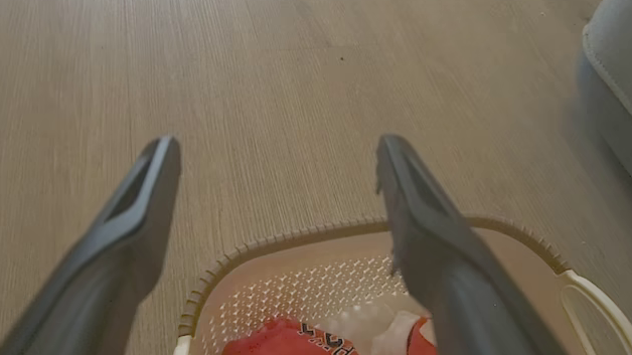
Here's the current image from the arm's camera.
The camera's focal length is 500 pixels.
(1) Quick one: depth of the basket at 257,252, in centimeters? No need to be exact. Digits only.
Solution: 37
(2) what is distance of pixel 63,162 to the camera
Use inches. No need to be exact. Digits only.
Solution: 21
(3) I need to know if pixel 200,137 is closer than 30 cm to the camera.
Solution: no
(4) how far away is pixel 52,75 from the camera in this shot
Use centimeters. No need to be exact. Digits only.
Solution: 61
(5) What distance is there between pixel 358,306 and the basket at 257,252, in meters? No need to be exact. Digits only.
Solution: 0.15
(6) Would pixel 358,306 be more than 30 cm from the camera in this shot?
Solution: yes
